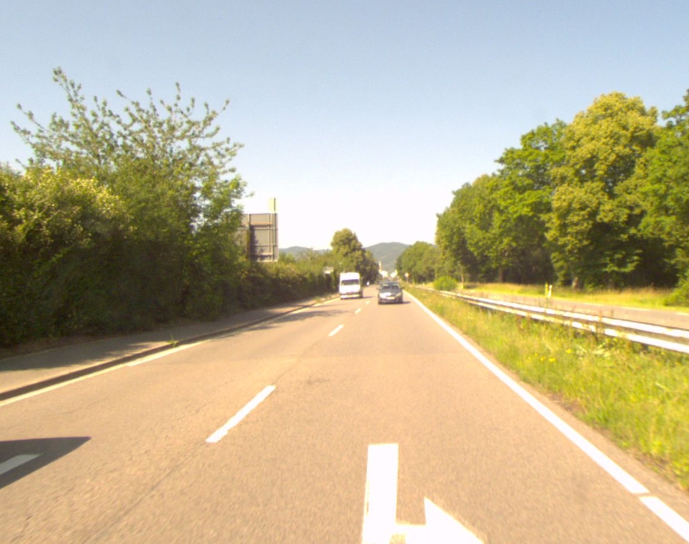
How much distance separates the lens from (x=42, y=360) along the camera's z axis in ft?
44.8

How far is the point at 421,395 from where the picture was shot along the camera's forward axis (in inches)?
399

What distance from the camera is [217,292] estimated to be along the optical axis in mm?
25844

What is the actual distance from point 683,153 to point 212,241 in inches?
1011

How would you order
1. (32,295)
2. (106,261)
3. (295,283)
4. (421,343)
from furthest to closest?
(295,283) > (421,343) > (106,261) > (32,295)

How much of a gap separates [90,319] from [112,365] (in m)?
3.78

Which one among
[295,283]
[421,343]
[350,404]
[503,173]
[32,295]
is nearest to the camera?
[350,404]

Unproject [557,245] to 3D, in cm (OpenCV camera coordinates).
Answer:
(1756, -213, 4567)

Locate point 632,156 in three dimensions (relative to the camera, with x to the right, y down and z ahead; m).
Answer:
(23.87, -9.50, 45.60)

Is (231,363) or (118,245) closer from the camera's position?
(231,363)

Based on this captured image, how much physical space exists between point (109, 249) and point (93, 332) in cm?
269

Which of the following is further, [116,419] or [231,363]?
[231,363]

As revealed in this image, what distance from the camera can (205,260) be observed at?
24623mm

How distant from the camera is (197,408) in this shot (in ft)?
26.8

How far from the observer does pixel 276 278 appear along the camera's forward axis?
4192 centimetres

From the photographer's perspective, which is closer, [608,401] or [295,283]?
[608,401]

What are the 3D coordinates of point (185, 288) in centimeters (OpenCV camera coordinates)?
(-637, 70, 2401)

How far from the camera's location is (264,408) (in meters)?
7.89

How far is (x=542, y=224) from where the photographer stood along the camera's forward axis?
4977 centimetres

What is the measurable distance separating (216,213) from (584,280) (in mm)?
33836

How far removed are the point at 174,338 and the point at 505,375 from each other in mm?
11795

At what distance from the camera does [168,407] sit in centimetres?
838

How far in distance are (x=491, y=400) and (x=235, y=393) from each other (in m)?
4.23
